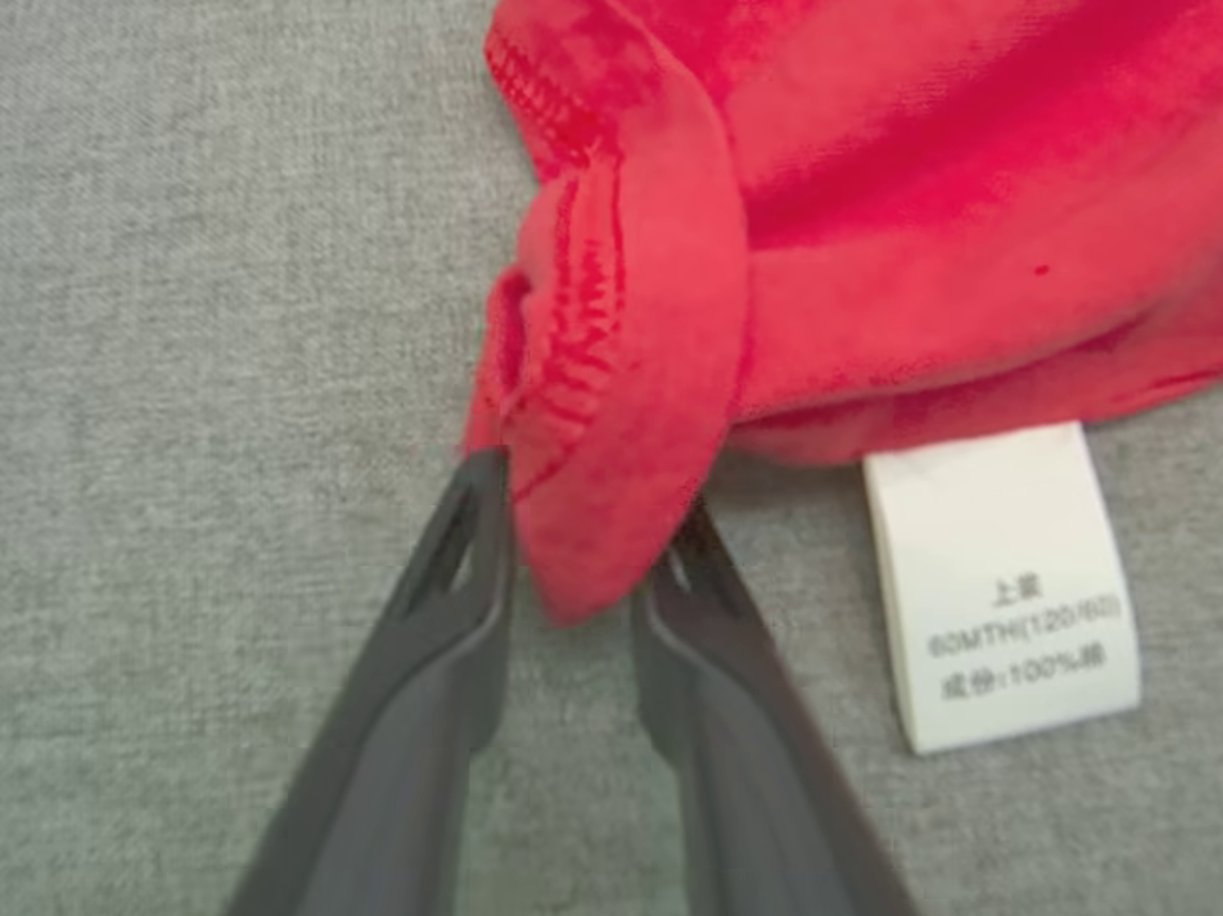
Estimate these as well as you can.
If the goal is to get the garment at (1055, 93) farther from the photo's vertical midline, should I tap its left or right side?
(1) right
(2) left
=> 2
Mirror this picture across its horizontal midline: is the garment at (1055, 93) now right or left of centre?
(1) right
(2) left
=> 1
